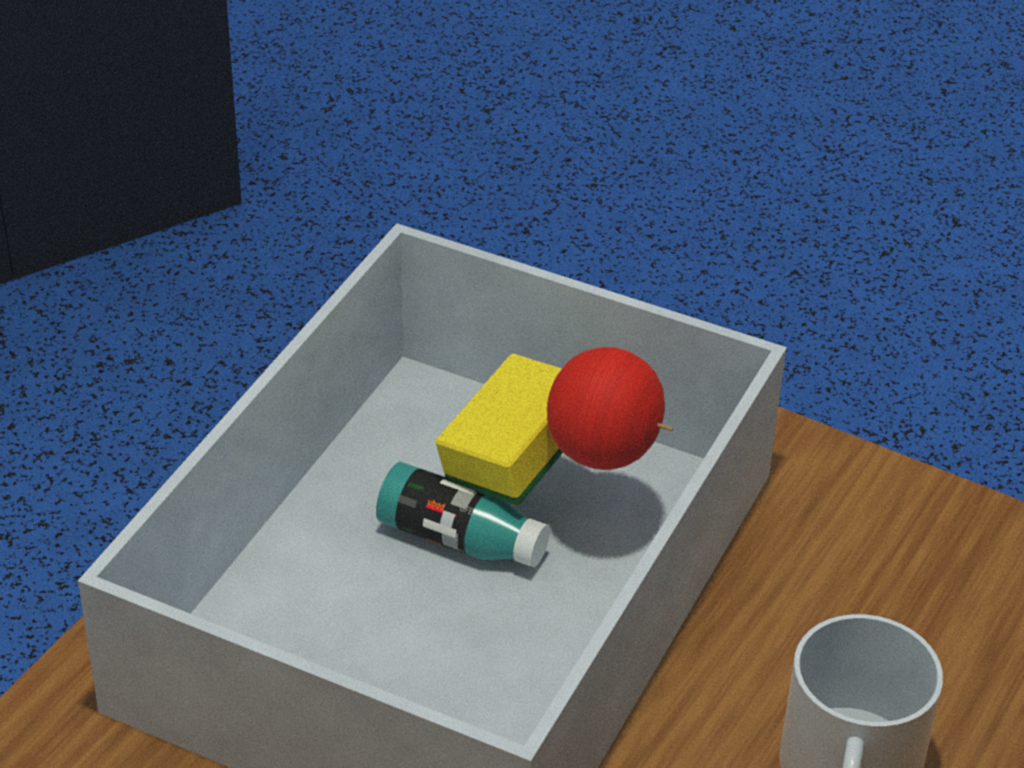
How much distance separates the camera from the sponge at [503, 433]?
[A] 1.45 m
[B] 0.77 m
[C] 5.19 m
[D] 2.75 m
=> [A] 1.45 m
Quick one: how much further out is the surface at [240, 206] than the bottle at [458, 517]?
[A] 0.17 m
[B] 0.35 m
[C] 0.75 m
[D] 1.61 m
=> [D] 1.61 m
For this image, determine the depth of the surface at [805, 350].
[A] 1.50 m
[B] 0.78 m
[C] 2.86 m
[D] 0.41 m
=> [C] 2.86 m
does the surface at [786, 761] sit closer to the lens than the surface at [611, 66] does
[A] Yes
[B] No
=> [A] Yes
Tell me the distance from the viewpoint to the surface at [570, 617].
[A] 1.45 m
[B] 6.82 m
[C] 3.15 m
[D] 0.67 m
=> [A] 1.45 m
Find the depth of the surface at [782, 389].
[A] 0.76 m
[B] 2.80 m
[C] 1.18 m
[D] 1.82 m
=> [B] 2.80 m
